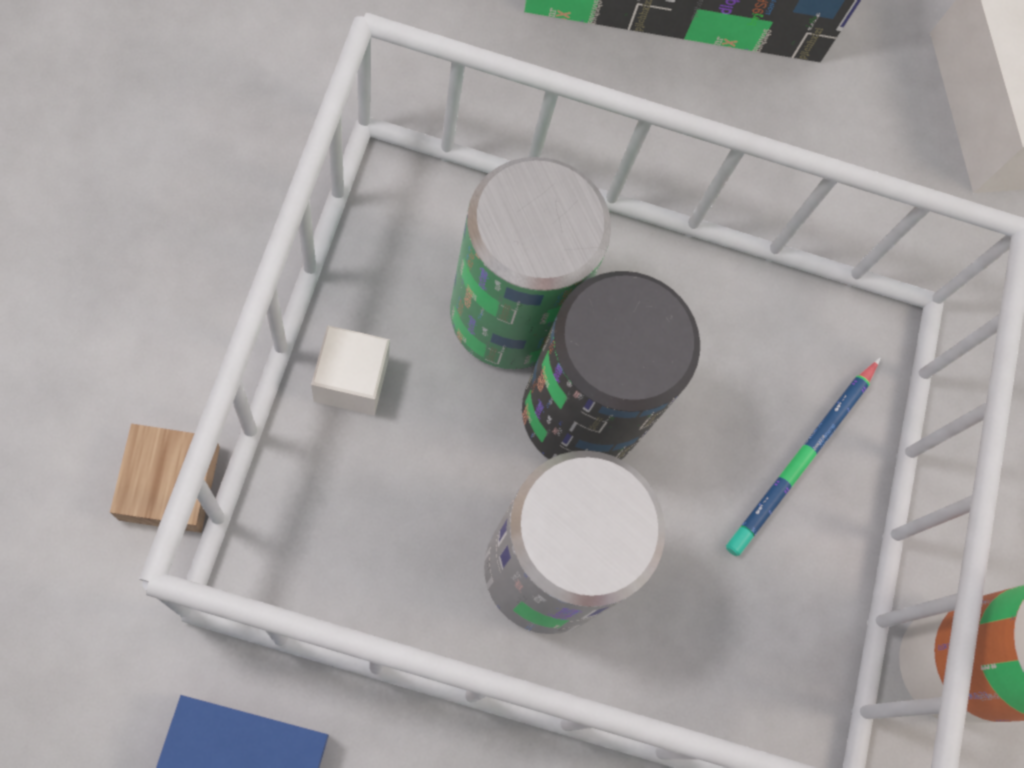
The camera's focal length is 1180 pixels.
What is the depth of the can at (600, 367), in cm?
52.3
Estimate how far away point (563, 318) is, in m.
0.518
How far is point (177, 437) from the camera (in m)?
0.583
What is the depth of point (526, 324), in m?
0.566
